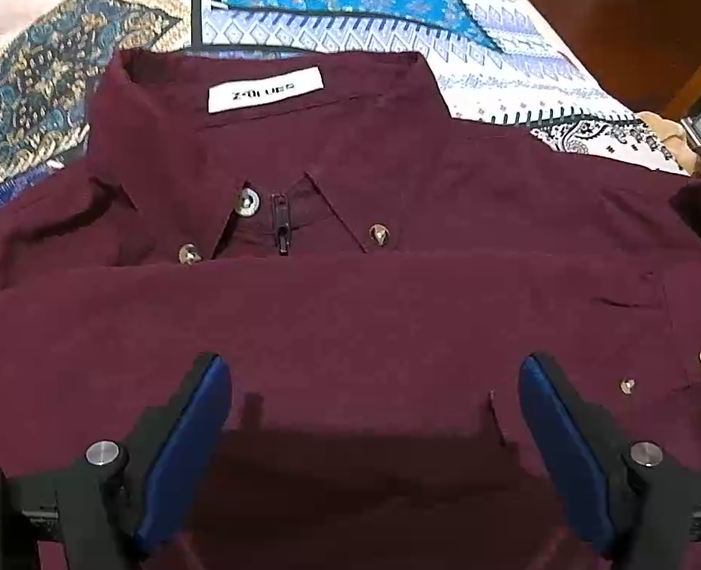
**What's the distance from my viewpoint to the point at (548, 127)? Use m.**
0.303 metres

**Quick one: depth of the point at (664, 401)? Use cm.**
19.4 centimetres

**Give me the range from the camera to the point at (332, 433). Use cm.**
16.1 centimetres

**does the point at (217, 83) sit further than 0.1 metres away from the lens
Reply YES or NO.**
YES

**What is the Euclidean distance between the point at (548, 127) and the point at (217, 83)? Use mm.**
229 millimetres

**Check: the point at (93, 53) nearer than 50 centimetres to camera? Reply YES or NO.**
YES

